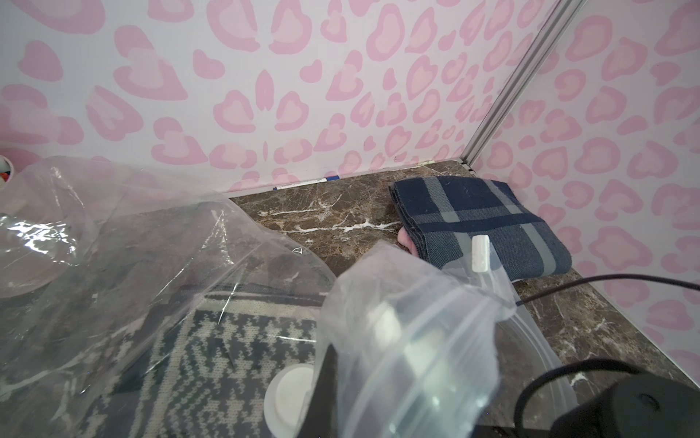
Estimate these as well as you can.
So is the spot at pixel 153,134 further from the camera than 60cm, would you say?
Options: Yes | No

No

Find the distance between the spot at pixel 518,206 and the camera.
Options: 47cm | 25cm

47cm

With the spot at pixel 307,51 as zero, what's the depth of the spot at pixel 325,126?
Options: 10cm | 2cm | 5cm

10cm

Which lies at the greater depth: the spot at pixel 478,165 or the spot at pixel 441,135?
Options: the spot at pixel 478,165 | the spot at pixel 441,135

the spot at pixel 478,165

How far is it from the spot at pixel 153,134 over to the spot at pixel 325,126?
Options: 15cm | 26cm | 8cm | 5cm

26cm

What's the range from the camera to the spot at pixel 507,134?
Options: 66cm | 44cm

66cm

